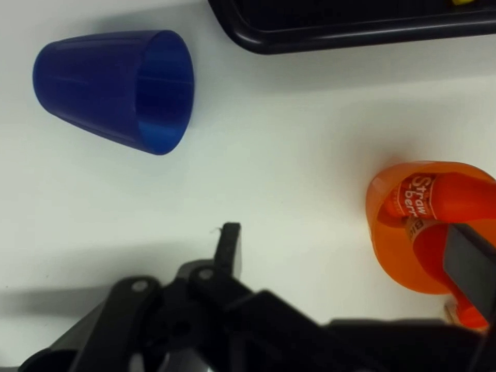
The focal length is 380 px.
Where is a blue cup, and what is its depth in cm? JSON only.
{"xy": [91, 85], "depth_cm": 21.6}
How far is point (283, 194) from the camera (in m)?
0.292
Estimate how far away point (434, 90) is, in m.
0.270
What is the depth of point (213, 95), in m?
0.276
